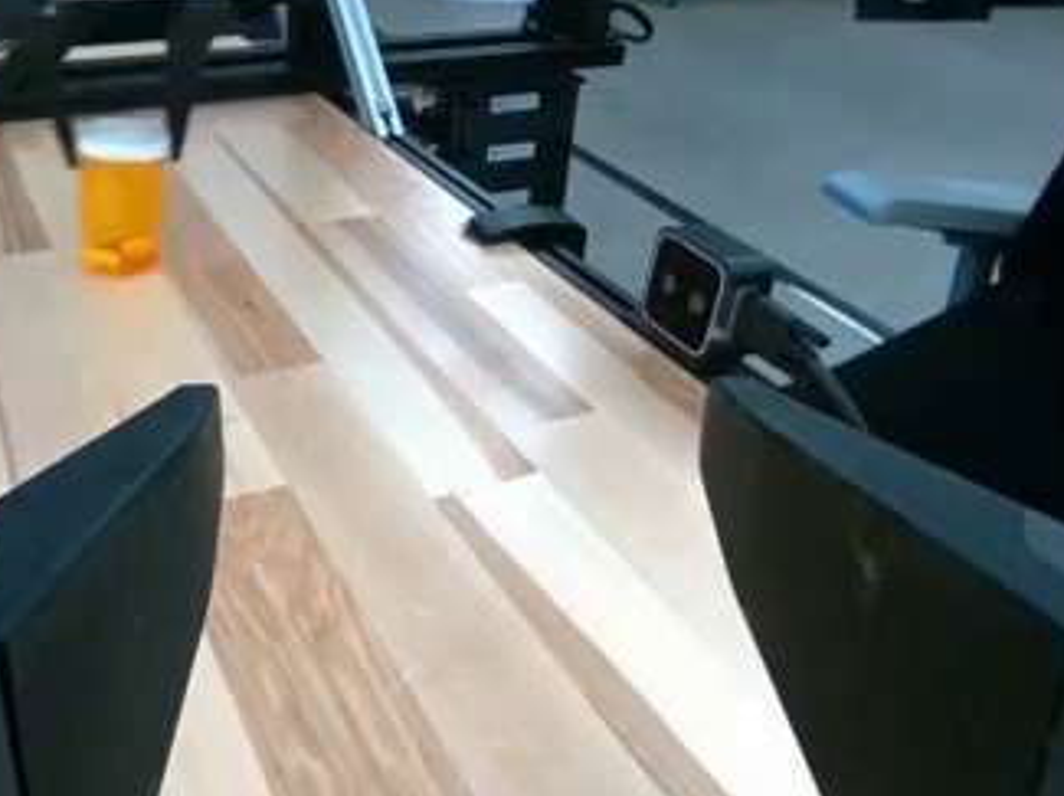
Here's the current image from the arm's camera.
the pill bottle at pixel (126, 149) long side (inches):
3.1
the pill bottle at pixel (126, 149) est. width (inches):
1.5
